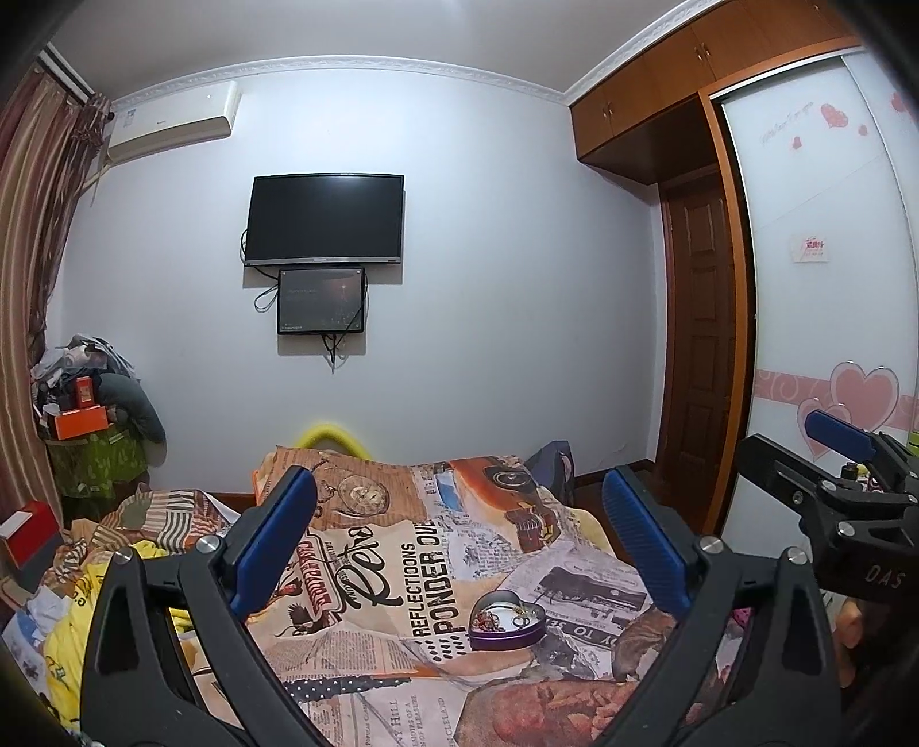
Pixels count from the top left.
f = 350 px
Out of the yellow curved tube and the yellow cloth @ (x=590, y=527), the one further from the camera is the yellow curved tube.
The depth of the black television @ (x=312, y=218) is 1.36 m.
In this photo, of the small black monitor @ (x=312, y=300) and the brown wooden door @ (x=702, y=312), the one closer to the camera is the small black monitor.
